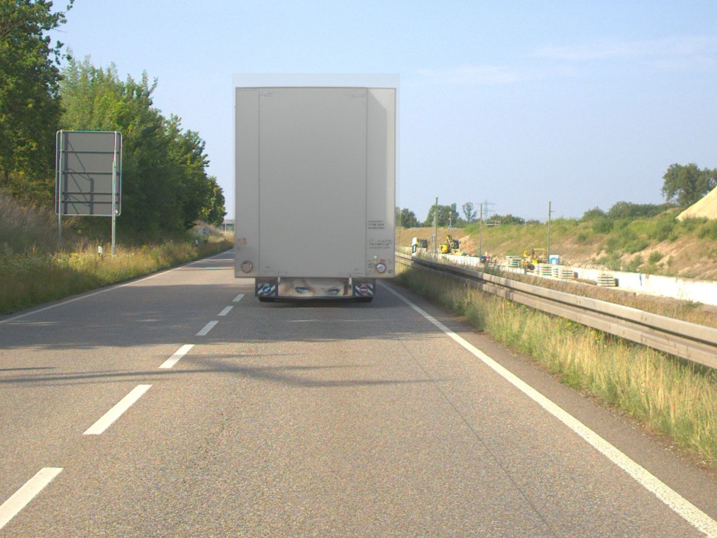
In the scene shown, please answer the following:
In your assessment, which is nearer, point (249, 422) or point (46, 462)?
point (46, 462)

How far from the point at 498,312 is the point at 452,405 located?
37.2ft

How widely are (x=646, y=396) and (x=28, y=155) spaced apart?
2312 inches

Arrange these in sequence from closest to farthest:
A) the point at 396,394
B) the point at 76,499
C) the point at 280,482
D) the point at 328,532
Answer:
1. the point at 328,532
2. the point at 76,499
3. the point at 280,482
4. the point at 396,394

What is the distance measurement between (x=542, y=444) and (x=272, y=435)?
204 centimetres

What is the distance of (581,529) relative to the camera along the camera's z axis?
903 cm

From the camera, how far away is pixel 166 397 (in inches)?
624

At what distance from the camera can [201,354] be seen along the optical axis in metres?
21.0

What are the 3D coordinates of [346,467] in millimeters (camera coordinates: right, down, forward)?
(-82, 1277, 11321)

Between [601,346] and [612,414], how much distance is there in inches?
123

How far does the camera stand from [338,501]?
9881mm

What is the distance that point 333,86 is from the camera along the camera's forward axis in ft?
107

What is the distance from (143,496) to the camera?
9.95m

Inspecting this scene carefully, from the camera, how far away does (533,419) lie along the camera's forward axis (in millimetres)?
14042

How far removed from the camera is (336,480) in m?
10.6

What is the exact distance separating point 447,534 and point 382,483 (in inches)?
69.7

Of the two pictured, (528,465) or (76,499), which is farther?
(528,465)

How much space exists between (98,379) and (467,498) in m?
8.40

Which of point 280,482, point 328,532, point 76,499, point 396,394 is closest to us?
point 328,532

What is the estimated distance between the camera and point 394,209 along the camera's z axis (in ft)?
108

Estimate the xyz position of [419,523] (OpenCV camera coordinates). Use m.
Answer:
(0.32, 1.33, 9.16)

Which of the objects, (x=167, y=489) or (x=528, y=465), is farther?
(x=528, y=465)

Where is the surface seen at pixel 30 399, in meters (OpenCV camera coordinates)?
(-2.97, 1.18, 15.77)
